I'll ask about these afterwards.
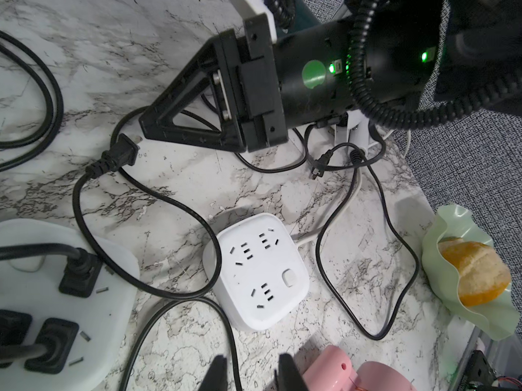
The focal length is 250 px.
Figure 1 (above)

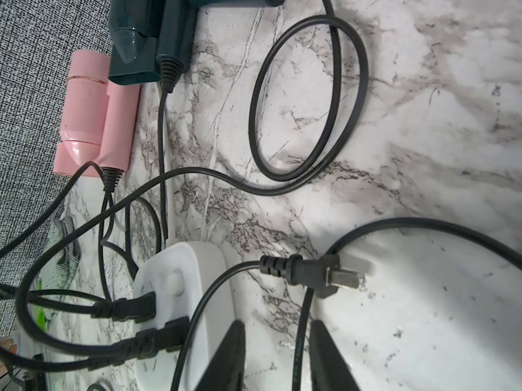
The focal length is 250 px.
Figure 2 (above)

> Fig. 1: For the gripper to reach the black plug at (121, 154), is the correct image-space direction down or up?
up
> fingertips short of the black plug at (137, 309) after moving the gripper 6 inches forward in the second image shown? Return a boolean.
false
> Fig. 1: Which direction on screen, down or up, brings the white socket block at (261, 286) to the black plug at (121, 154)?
up
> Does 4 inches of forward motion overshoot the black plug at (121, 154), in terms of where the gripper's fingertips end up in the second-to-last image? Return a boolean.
false
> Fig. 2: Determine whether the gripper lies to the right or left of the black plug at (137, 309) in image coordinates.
right
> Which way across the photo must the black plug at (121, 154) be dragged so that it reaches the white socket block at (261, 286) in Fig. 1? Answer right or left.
right
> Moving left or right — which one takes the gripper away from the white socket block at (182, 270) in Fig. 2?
right
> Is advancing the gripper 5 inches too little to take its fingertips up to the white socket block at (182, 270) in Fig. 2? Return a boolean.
false
